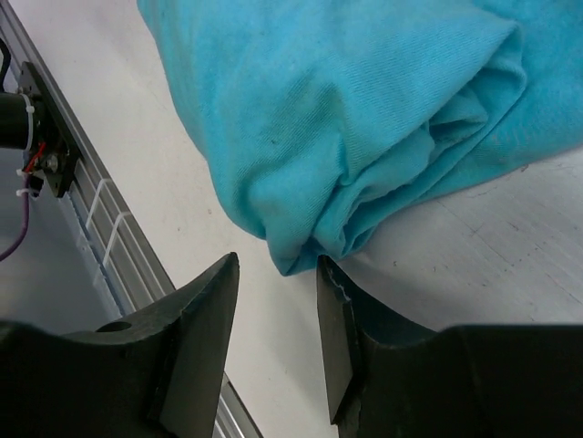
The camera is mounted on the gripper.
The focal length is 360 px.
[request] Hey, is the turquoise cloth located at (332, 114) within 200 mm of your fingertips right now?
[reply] Yes.
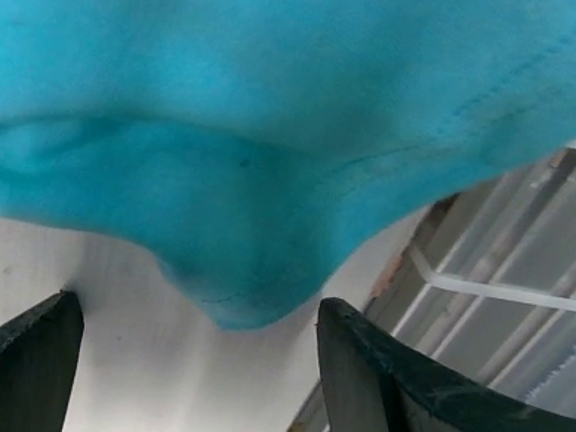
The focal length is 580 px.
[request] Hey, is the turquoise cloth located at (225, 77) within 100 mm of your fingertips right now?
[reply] Yes.
